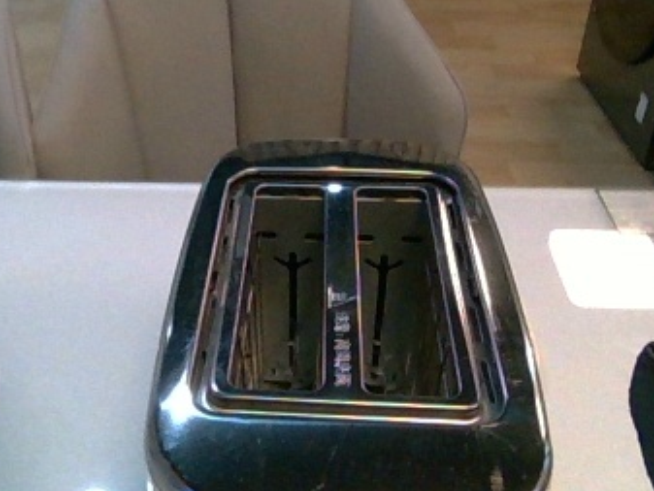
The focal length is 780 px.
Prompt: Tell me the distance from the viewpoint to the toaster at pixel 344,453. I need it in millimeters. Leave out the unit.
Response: 279

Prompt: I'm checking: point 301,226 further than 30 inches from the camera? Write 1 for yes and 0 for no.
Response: 0

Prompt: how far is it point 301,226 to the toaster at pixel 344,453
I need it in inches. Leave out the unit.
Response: 6.6

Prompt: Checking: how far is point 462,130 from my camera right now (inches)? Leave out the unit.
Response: 35.6

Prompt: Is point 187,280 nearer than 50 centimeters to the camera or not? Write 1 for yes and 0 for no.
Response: 1

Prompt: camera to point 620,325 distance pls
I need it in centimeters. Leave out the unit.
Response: 62.7

